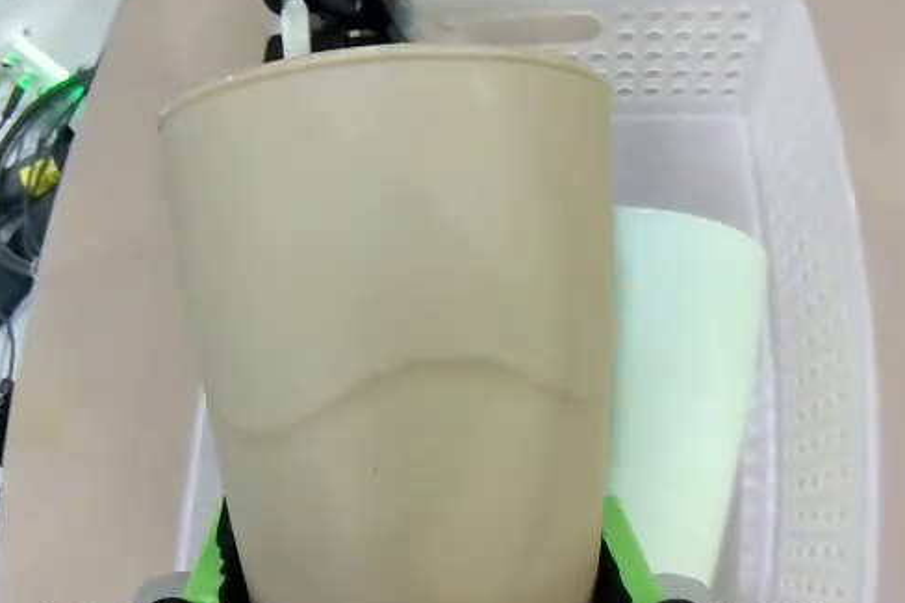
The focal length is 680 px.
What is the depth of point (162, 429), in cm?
30.0
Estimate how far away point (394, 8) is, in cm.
22.8
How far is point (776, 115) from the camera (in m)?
0.24
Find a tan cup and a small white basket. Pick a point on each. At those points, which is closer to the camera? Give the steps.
Tan cup: pixel (392, 214), depth ≈ 7.5 cm
Small white basket: pixel (729, 132), depth ≈ 27.6 cm
Compare the depths: 7.5 < 27.6
Answer: tan cup
